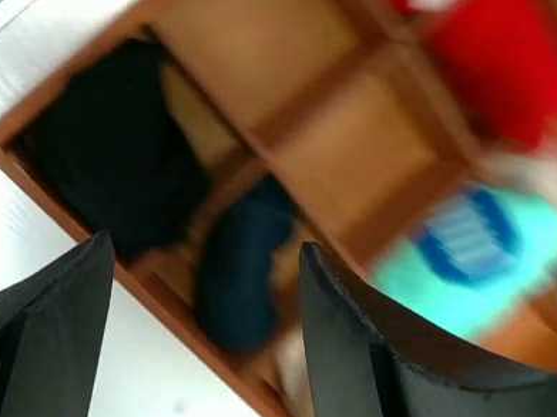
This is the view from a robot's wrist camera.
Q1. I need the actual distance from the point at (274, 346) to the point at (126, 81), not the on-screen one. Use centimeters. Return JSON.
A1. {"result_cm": 15.5}

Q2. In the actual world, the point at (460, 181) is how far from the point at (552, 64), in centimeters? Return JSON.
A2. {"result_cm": 7.1}

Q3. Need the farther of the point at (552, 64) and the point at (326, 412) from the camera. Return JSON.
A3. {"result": "point at (552, 64)"}

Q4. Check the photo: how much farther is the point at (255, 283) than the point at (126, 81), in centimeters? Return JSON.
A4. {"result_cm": 5.8}

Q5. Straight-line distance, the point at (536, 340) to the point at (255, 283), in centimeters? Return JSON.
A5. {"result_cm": 24.1}

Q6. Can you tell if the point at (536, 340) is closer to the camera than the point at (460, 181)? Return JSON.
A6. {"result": false}

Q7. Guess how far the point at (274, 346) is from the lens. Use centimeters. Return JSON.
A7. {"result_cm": 29.4}

